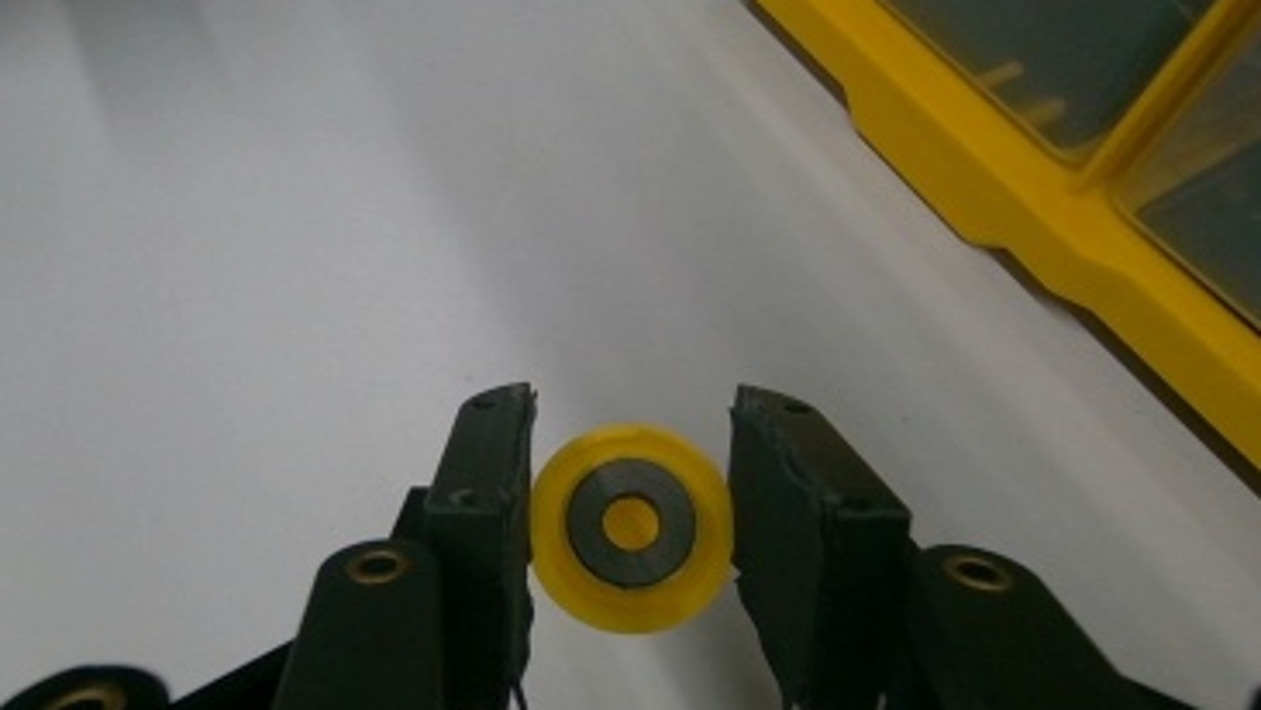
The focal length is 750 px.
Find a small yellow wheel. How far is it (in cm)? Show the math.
Pixel: (632, 498)
Endpoints: (632, 425), (632, 632)
Size in the image = 632 − 425 = 207 px
Actual size ≈ 2.4 cm
Depth = focal length × actual size ÷ size in the image = 750 × 2.4 ÷ 207 = 8.7 cm
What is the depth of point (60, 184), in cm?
22.5
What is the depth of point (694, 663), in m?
0.15
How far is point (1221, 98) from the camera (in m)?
0.14
